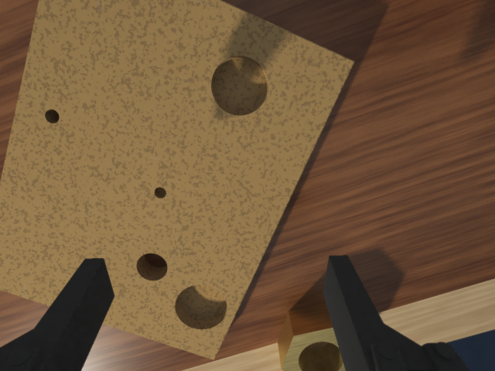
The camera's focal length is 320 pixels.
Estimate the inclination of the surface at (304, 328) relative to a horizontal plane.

Approx. 90 deg

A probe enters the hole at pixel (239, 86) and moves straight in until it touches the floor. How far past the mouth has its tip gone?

Approx. 0.007 m

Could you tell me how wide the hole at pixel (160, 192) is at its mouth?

Approx. 0.006 m

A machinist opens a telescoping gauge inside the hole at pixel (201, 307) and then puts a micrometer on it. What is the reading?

Approx. 0.028 m

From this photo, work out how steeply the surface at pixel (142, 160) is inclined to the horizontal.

Approx. 0 deg

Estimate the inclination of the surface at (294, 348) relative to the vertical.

Approx. 89 deg

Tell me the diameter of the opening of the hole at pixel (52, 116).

Approx. 0.006 m

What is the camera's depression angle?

Approx. 75 deg

